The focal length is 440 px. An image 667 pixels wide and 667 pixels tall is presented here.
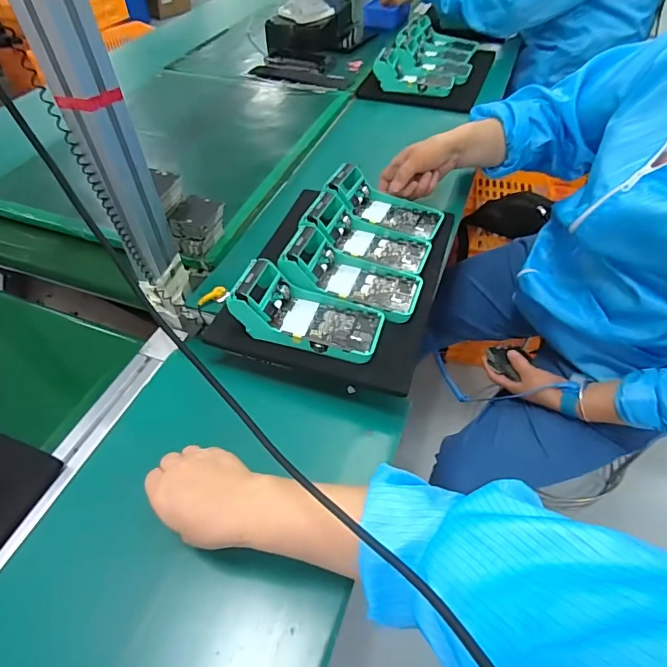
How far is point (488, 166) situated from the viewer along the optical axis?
0.711 m

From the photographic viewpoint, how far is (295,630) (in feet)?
1.205

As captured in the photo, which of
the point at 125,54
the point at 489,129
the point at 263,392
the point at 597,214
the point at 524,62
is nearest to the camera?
the point at 263,392

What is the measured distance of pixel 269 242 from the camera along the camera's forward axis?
25.89 inches

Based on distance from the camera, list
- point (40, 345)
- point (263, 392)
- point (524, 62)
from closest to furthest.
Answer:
point (263, 392) → point (40, 345) → point (524, 62)

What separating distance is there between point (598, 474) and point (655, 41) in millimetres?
982

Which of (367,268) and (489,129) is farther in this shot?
(489,129)

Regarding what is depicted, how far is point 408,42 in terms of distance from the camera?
983mm

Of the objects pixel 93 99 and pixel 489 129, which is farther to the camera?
pixel 489 129

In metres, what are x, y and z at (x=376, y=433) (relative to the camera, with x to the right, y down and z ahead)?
(0.046, 0.109, 0.483)

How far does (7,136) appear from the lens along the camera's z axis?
87.0cm

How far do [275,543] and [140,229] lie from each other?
0.344 metres

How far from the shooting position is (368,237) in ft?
2.063

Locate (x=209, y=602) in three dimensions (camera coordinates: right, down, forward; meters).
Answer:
(-0.109, 0.237, 0.386)

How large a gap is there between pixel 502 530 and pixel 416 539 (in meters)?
0.059

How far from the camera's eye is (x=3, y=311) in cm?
76.4

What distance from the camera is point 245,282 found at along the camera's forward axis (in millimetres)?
489

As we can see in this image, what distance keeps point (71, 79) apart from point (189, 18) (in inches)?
82.14

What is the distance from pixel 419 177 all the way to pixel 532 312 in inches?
11.62

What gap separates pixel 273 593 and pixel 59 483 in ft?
0.822

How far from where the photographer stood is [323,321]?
528 millimetres

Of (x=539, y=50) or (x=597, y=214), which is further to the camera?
(x=539, y=50)

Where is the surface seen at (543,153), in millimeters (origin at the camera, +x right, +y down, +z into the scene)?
(337, -290, 728)
